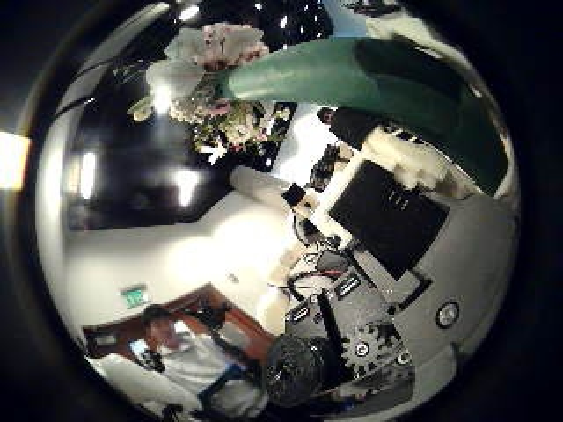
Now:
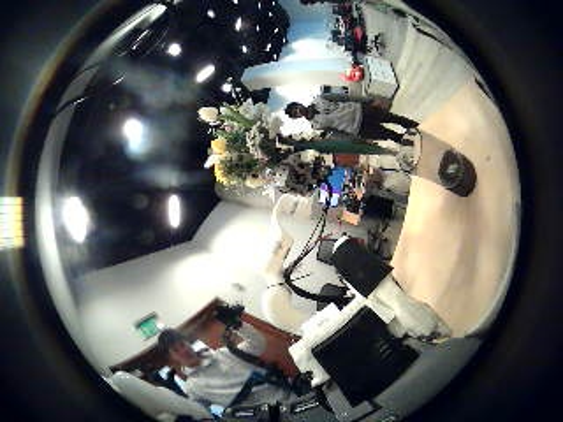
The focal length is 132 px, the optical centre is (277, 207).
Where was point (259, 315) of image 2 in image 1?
[249, 311]
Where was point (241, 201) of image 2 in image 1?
[254, 195]
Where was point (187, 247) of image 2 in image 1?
[191, 227]
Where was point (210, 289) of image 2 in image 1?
[204, 273]
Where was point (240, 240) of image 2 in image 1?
[244, 231]
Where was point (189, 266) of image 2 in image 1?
[189, 246]
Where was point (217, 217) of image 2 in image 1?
[226, 205]
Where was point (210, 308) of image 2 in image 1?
[200, 293]
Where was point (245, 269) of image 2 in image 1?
[243, 262]
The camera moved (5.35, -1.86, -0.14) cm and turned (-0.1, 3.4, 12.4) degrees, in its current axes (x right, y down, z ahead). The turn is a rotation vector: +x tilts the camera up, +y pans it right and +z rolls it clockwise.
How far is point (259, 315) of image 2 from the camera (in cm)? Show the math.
Match in image 1: (249, 311)
Lens distortion: too large to triangulate
Depth by eye ≈ 134.4 cm
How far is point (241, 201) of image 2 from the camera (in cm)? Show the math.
Match in image 1: (254, 195)
Lens distortion: small
Corrected for the turn = (254, 195) rotated by (0.1, -3.4, -12.4) degrees = (244, 201)
Shift in x = 244 − 241 = 3 px, too small to triangulate
Depth by eye ≈ 310.1 cm
